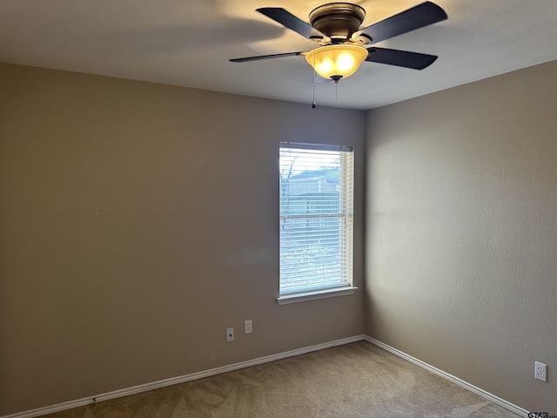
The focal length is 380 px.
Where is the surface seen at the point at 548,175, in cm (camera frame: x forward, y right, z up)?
(247, 175, 22)

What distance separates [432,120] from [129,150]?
97.6 inches

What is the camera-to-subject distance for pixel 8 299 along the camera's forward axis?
2533 millimetres

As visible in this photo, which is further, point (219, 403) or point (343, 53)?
point (219, 403)

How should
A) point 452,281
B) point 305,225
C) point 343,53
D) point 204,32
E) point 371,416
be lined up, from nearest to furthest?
point 343,53 → point 204,32 → point 371,416 → point 452,281 → point 305,225

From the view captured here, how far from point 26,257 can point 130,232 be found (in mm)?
672

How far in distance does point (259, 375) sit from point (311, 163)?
6.46 feet

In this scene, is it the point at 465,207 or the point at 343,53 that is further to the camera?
the point at 465,207

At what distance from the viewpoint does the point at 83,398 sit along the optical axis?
2.75 m

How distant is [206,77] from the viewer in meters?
2.79

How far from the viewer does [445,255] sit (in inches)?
124

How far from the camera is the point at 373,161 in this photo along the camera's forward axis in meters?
3.87

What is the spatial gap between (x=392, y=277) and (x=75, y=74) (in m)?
3.15

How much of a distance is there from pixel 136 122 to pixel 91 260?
107 centimetres

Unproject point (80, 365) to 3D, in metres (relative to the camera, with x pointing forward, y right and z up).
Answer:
(2.74, -1.42, -1.12)

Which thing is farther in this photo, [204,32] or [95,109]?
[95,109]

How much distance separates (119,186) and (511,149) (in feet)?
9.28

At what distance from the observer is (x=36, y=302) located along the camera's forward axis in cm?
261

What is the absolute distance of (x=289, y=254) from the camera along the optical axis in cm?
361

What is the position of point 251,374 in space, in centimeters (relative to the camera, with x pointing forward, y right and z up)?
(320, -23, -139)

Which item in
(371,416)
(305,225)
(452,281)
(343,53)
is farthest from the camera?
(305,225)

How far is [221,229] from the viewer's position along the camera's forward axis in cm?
322

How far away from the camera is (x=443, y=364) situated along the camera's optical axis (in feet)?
10.4
